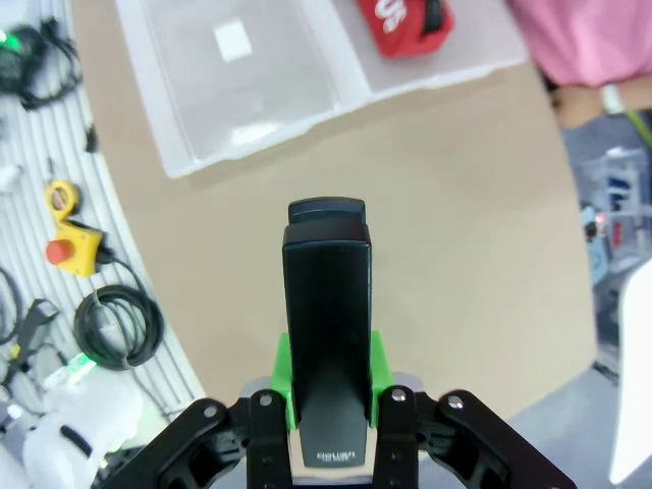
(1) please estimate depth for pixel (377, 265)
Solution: 450 mm
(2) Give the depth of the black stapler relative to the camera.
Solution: 108 mm
